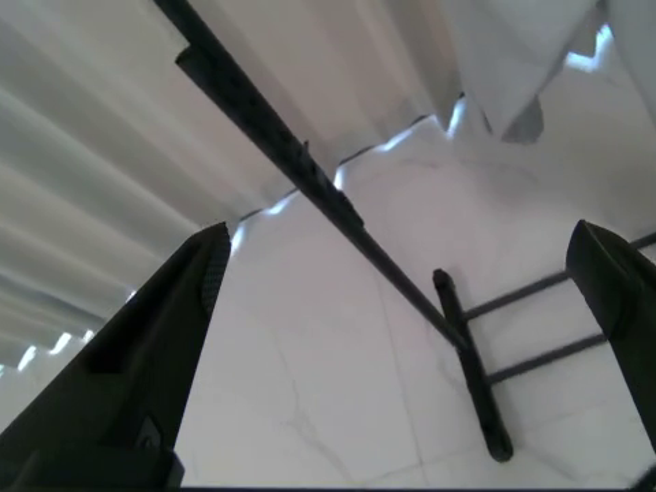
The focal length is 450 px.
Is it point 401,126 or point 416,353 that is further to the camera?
point 401,126

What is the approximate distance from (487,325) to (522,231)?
0.753ft

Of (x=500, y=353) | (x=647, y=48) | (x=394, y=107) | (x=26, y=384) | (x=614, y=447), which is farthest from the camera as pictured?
(x=26, y=384)

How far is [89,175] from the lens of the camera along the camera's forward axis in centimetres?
121.6

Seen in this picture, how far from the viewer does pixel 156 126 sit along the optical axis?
1184 mm

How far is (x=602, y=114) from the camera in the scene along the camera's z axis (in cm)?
98.6

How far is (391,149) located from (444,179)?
0.777 feet

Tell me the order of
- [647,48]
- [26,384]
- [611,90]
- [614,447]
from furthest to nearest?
[26,384]
[611,90]
[614,447]
[647,48]

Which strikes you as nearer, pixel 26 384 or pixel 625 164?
pixel 625 164

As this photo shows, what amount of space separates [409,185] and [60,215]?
971 millimetres

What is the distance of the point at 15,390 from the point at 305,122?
1.45m

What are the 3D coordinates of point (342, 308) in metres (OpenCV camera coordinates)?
(0.037, 0.154, 1.094)

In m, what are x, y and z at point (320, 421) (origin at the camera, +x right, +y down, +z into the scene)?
(-0.015, 0.382, 0.962)

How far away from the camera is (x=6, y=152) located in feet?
3.68

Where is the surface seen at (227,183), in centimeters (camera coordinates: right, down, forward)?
(-30.0, -18.7, 136.1)

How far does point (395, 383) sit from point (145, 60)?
36.09 inches

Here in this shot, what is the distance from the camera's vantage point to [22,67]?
1.02 m

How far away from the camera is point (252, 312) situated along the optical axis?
1.25 m

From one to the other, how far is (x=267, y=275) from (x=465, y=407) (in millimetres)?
689

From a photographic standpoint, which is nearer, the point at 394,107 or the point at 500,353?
the point at 500,353

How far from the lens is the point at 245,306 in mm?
1279

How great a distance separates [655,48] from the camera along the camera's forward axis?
0.39 m

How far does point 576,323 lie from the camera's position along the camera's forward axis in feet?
2.56
